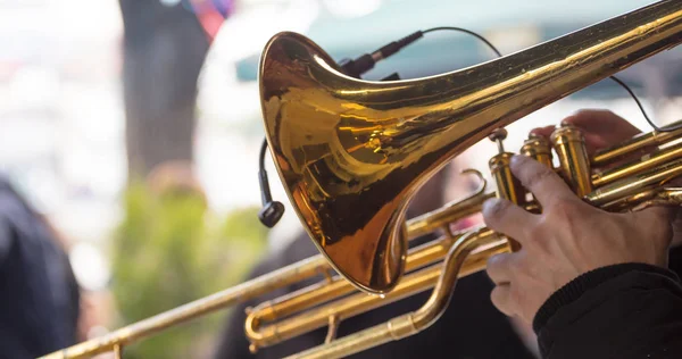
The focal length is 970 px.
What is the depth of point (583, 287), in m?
0.565
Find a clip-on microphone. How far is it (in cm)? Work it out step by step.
Location: (354, 72)
Edge pixels: (258, 217), (419, 31)
Apparent size = √((419 - 258)² + (217 - 31)²) = 246 px
Real size ≈ 17.5 cm
Distance = focal length × real size / apparent size = 970 × 17.5 / 246 = 69.0 cm
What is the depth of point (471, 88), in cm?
58.6
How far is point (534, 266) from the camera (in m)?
0.594
